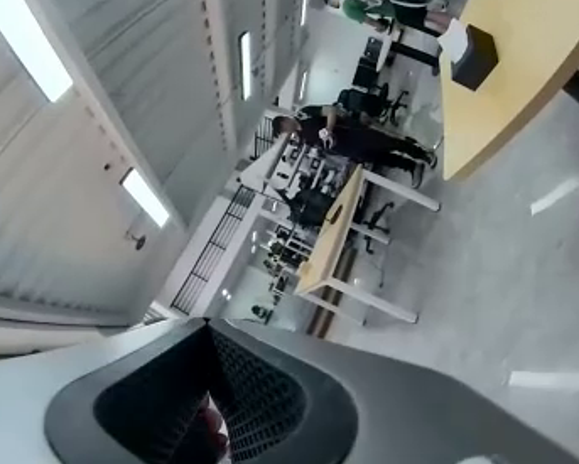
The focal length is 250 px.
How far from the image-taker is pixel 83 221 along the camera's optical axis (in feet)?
6.35

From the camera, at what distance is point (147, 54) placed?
1771 mm

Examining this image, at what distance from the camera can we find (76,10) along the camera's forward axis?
918mm

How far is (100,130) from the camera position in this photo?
1669 mm

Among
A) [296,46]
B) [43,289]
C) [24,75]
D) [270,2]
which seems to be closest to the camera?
[24,75]

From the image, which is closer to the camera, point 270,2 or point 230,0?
point 230,0

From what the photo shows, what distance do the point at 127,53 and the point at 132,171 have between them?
108.6cm

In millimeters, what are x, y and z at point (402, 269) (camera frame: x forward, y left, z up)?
(2404, -1028, -346)

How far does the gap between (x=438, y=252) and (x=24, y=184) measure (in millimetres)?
3115

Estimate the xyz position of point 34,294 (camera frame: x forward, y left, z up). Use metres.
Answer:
(1.629, 2.276, -0.716)

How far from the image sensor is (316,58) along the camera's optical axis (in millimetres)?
5219

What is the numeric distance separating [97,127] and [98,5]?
3.333 ft

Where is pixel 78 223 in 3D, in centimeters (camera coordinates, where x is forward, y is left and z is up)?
(188.3, 195.6, 1.1)

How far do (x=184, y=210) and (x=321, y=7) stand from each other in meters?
5.59

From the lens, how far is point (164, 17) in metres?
1.71

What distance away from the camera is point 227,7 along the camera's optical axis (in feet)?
7.64

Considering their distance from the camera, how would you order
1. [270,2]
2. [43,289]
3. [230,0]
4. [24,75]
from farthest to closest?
[270,2] > [230,0] > [43,289] > [24,75]

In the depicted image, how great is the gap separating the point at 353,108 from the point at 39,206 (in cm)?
488.0

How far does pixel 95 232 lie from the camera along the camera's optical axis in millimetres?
2167

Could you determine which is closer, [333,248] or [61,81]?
[61,81]

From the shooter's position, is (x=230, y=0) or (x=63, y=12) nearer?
(x=63, y=12)

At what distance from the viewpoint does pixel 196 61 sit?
254.5 cm

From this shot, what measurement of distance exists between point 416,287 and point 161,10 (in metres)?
3.28
